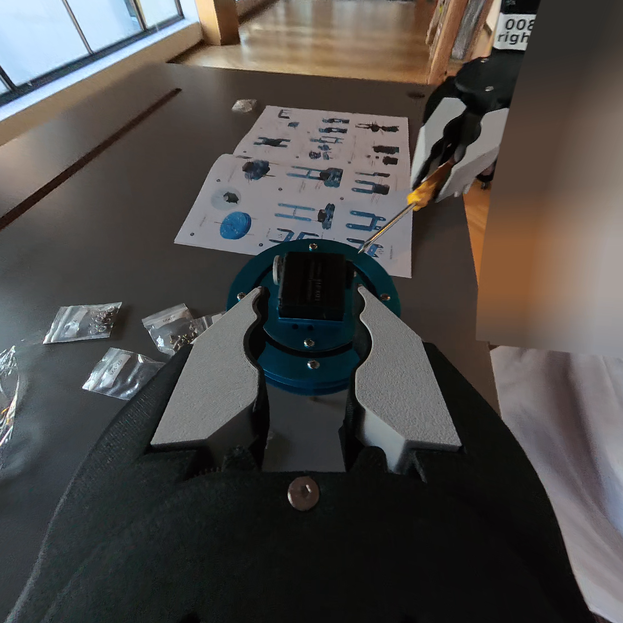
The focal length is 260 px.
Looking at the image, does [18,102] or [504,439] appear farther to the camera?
[18,102]

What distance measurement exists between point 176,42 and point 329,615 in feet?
20.814

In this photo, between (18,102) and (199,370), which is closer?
(199,370)

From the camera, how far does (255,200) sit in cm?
35.3

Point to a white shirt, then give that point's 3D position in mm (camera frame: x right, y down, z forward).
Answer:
(556, 438), at (223, 116, 238)

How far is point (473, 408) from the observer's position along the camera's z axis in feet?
0.230

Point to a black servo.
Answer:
(313,286)

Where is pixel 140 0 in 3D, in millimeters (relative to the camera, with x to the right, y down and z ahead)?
(-2490, -4528, 3810)

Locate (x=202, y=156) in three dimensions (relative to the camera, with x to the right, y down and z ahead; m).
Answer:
(-0.179, -0.256, 0.431)

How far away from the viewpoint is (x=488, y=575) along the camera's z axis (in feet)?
0.133

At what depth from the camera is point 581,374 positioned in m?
0.225

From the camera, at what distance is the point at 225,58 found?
4402mm

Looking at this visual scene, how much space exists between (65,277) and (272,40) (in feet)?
22.485

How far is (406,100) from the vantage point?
0.562 metres

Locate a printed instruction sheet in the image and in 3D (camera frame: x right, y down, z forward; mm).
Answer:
(313,182), at (3, -182, 368)

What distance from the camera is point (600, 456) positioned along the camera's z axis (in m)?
0.208

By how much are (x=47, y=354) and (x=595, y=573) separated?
50.3 centimetres

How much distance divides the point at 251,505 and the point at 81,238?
408 mm

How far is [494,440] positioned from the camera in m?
0.063

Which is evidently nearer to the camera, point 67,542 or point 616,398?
point 67,542
